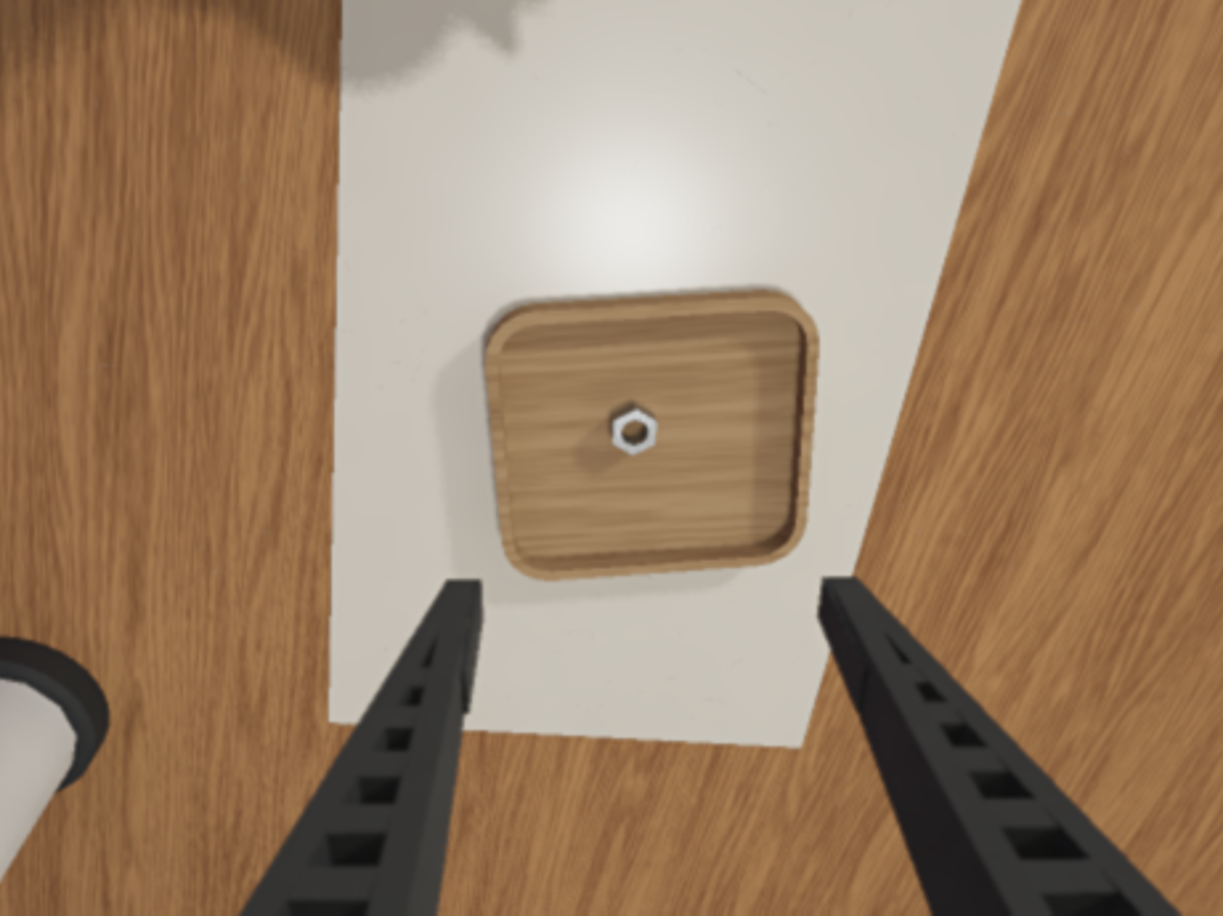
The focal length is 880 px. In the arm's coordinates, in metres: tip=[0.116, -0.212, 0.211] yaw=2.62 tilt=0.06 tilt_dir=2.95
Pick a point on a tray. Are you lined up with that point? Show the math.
Tray: pixel (704, 452)
Spot straight below the gripper: (559, 217)
Offset right in the picture: about 0.068 m
Offset up in the picture: about -0.110 m
Picture right, in the arm's axes = (cos(yaw), sin(yaw)) = (cos(2.62), sin(2.62)) = (-0.867, 0.498)
Picture up, in the arm's axes = (-sin(yaw), cos(yaw)) = (-0.498, -0.867)
Move = offset right * picture right + offset up * picture up = 0.068 * (-0.867, 0.498) + (-0.110) * (-0.498, -0.867) = (-0.004, 0.129) m
Target = tip + move = (0.116, -0.212) + (-0.004, 0.129) = (0.112, -0.083) m
Length of the move = sqrt((-0.004)^2 + 0.129^2) = 0.129 m
Lined up (within 0.02 m)? 0.129 >= 0.02, so no
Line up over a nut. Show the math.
Nut: pixel (643, 436)
Spot straight below the gripper: (559, 217)
Offset right in the picture: about 0.038 m
Offset up in the picture: about -0.098 m
Picture right, in the arm's axes = (cos(yaw), sin(yaw)) = (cos(2.62), sin(2.62)) = (-0.867, 0.498)
Picture up, in the arm's axes = (-sin(yaw), cos(yaw)) = (-0.498, -0.867)
Move = offset right * picture right + offset up * picture up = 0.038 * (-0.867, 0.498) + (-0.098) * (-0.498, -0.867) = (0.016, 0.104) m
Target = tip + move = (0.116, -0.212) + (0.016, 0.104) = (0.132, -0.108) m
Length of the move = sqrt(0.016^2 + 0.104^2) = 0.105 m
Lined up to begin with (within 0.02 m)? 0.105 >= 0.02, so no
